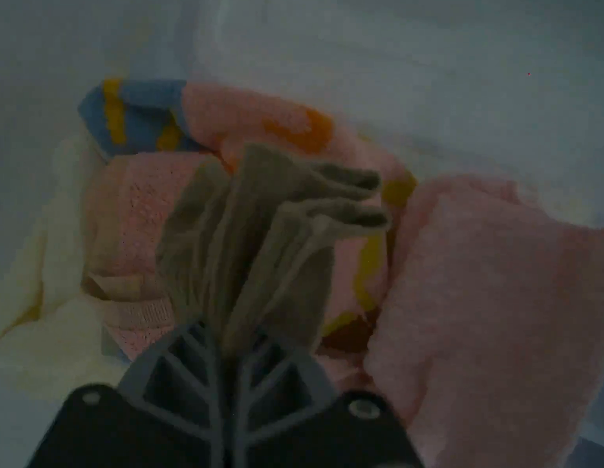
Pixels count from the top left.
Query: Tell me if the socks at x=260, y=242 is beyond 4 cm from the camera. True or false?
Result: true
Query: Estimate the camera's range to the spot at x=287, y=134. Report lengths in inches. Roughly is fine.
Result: 8 in
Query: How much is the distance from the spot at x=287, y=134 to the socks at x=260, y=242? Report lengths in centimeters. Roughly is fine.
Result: 11 cm
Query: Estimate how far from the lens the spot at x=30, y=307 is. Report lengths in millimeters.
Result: 253 mm
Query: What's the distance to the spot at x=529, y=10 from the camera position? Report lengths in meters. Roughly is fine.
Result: 0.23 m
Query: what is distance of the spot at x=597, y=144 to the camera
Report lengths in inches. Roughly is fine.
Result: 9 in
